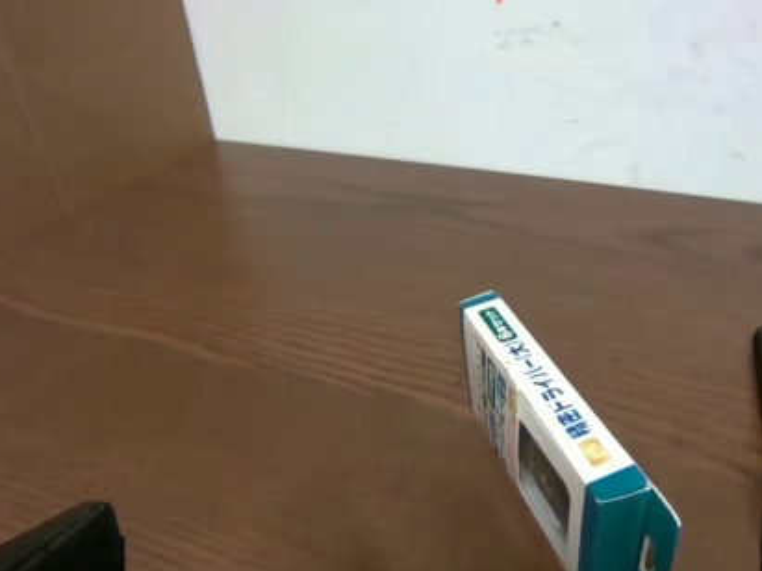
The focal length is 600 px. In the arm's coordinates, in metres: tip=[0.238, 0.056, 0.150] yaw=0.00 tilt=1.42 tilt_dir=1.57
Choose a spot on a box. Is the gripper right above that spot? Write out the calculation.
Box: at (601, 510)
Where the gripper would land: below the picture
Offset right in the picture ≈ 0.048 m
Offset up in the picture ≈ 0.072 m
Picture right, in the arm's axes = (cos(yaw), sin(yaw)) = (cos(0.00), sin(0.00)) = (1.000, 0.000)
Picture up, in the arm's axes = (-sin(yaw), cos(yaw)) = (0.000, 1.000)
Move = offset right × picture right + offset up × picture up = 0.048 × (1.000, 0.000) + 0.072 × (0.000, 1.000) = (0.048, 0.072) m
Target = tip + move = (0.238, 0.056) + (0.048, 0.072) = (0.286, 0.128) m
Length of the move = √(0.048² + 0.072²) = 0.087 m
Lined up (within 0.02 m)? 0.087 ≥ 0.02, so no
